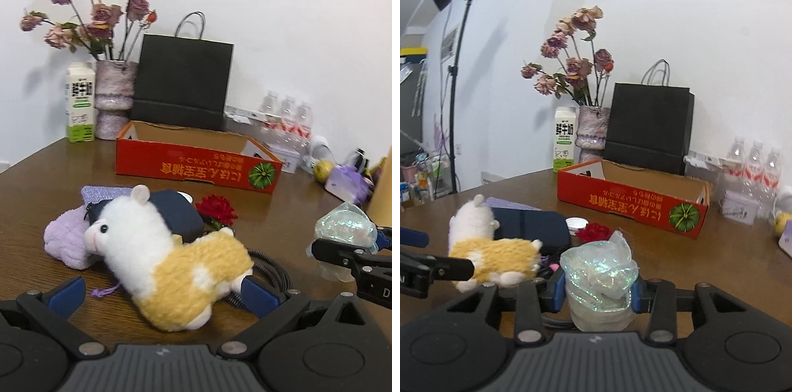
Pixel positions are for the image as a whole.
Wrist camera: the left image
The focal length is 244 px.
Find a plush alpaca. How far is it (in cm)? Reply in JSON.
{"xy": [165, 258], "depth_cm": 16.8}
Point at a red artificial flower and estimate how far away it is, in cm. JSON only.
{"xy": [217, 208], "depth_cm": 32.1}
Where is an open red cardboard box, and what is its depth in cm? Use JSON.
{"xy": [197, 163], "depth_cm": 43.5}
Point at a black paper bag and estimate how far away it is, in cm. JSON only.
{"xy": [181, 85], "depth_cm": 58.1}
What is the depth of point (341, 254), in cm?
14.0
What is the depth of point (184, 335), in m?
0.18
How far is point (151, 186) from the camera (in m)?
0.42
